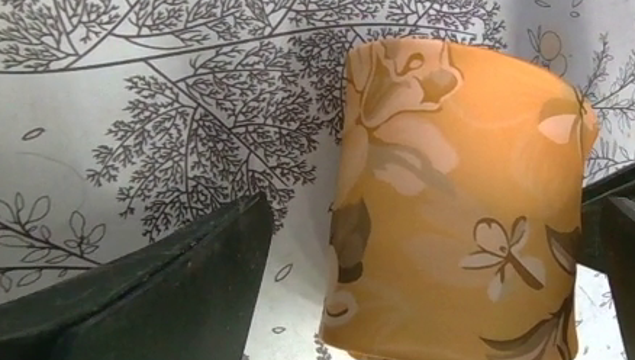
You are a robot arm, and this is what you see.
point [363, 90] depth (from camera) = 13.8 cm
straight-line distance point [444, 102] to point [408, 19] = 5.1 cm
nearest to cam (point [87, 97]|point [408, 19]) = point [87, 97]
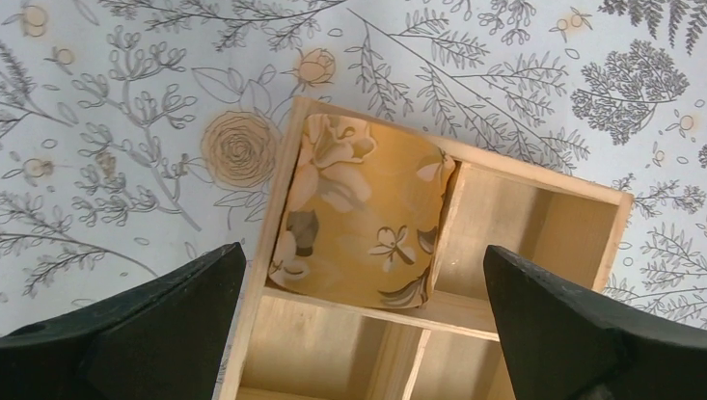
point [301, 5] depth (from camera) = 20.6 cm
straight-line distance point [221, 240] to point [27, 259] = 9.3 cm
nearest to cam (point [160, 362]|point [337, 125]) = point [160, 362]
